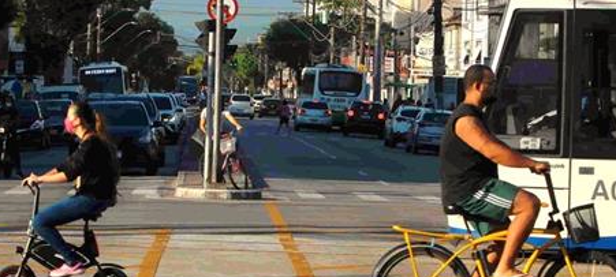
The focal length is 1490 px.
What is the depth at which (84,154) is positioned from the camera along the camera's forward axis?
11.4 metres

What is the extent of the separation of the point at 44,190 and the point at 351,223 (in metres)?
7.67

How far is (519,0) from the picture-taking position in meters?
15.3

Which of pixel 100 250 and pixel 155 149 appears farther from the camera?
pixel 155 149

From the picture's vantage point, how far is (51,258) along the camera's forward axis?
37.9 ft

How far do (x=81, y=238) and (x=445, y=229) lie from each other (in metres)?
5.60

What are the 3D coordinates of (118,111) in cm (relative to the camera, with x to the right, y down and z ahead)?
(-423, -61, 3317)

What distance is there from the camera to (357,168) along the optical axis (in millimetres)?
38034

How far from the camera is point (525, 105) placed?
15.2 meters

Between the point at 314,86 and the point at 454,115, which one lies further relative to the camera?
the point at 314,86

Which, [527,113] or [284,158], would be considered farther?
[284,158]

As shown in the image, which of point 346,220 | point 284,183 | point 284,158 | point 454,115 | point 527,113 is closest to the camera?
point 454,115

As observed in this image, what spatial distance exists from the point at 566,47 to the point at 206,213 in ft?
24.6

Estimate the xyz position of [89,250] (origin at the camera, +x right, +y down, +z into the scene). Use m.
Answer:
(-1.68, 0.86, 11.46)

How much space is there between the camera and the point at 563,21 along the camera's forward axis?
599 inches

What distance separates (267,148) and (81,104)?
36.2 m

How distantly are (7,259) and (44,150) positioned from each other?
103 feet

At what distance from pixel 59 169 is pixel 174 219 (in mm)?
8523

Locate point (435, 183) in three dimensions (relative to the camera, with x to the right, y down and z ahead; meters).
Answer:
(2.79, 0.99, 32.79)

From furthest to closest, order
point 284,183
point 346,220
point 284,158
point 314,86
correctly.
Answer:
point 314,86, point 284,158, point 284,183, point 346,220

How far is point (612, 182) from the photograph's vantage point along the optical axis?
15.1 m

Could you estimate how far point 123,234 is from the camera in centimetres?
1758

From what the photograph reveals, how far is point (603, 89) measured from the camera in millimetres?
15196
